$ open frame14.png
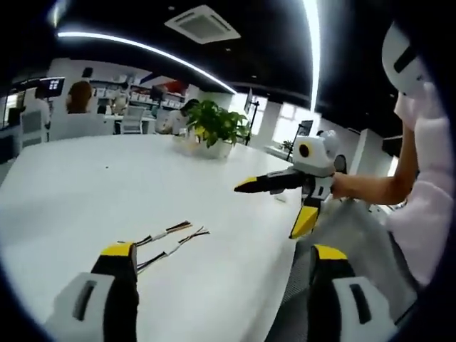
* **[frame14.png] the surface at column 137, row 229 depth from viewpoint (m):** 0.23
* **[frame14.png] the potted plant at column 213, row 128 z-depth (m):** 0.75
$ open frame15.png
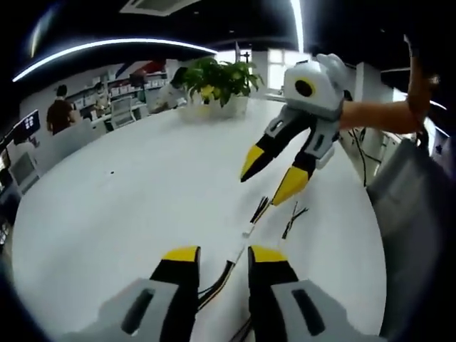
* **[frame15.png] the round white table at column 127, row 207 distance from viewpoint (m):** 0.21
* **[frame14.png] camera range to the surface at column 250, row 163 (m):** 1.02
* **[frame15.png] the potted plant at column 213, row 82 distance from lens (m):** 0.55
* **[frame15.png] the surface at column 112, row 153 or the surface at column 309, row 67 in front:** surface at column 309, row 67
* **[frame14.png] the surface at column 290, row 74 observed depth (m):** 3.07
